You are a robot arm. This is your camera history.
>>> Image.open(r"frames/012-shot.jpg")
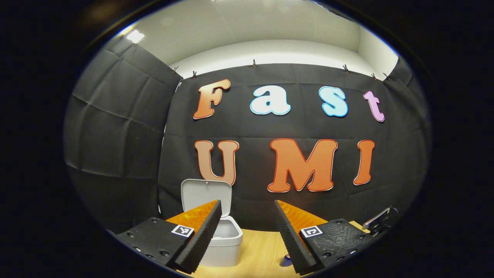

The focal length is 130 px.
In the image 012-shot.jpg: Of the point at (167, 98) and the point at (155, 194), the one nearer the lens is the point at (155, 194).
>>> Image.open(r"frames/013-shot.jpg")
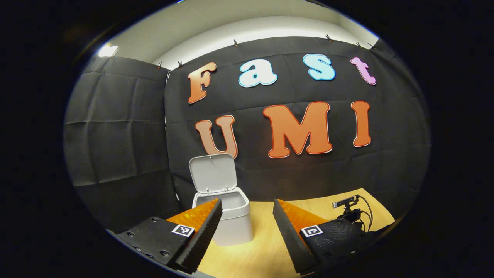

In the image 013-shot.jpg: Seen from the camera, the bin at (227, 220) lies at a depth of 38.5 cm.
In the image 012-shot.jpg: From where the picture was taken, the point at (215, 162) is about 78.0 cm away.
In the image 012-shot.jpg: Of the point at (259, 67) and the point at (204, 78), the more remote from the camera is the point at (204, 78).
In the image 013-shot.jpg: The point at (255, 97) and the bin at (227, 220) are 76.3 cm apart.
